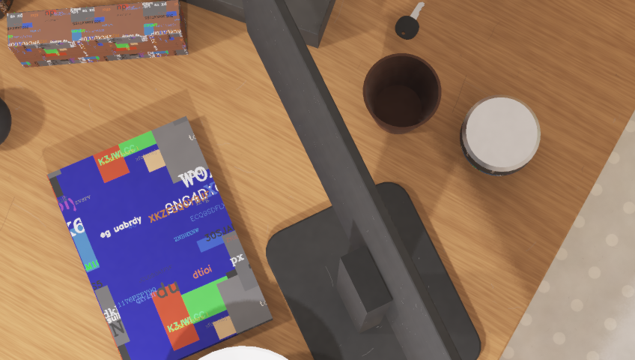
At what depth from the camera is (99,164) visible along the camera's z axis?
157.7cm

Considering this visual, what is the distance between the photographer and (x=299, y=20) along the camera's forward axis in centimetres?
156.7

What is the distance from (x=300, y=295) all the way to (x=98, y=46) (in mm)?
344

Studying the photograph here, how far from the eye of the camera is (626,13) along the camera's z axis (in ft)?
5.341

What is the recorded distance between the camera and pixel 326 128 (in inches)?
46.34

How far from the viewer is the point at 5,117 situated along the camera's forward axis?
1.559 m

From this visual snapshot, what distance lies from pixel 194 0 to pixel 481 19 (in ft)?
1.051

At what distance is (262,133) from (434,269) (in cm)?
24.1

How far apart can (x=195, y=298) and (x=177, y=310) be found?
0.023 metres

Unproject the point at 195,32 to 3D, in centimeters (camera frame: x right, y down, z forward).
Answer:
(-13.7, -16.4, 162.4)

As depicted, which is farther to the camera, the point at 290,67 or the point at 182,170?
the point at 182,170

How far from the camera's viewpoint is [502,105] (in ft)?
5.163

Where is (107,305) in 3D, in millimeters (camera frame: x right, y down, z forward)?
(-224, 134, 1550)

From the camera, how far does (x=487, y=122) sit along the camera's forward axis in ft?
5.152

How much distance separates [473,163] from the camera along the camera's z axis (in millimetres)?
1579
